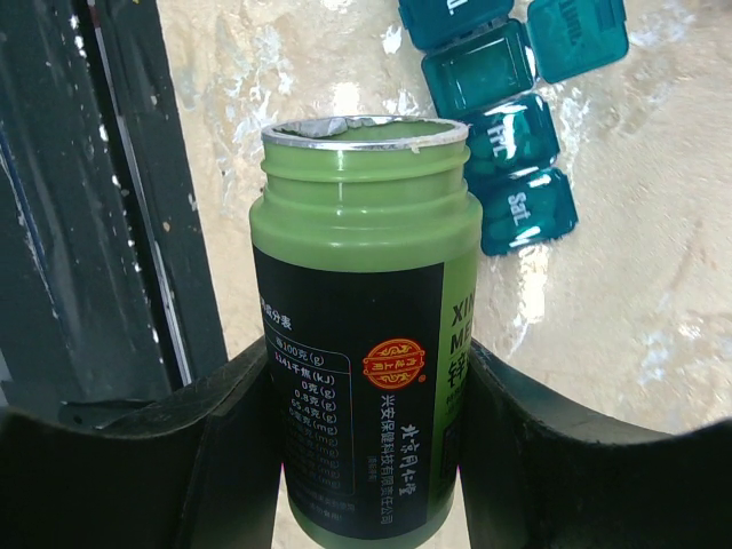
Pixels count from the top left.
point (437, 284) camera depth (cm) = 8.7
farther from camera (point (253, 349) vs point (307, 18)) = point (307, 18)
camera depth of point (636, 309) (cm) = 20.9
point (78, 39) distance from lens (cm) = 21.2
